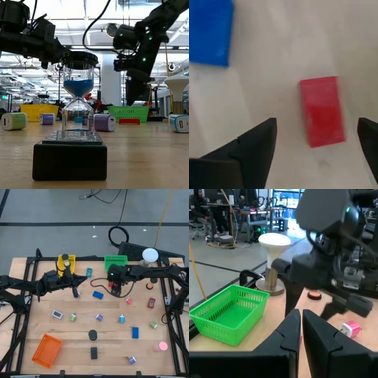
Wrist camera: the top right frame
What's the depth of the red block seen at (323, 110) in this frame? The camera is 6in from the red block seen at (323, 110).
